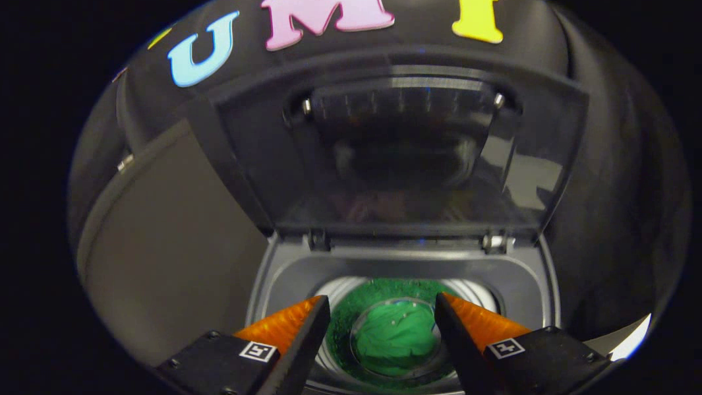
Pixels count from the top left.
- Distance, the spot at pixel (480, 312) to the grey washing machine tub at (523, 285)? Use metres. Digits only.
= 0.190
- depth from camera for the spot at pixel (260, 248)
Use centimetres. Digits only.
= 31.8
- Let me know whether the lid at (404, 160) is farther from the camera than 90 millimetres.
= Yes
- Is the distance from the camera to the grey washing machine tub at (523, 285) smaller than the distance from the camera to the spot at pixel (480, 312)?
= No
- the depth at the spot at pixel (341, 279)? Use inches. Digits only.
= 12.3
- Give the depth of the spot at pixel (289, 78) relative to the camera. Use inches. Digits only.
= 7.2
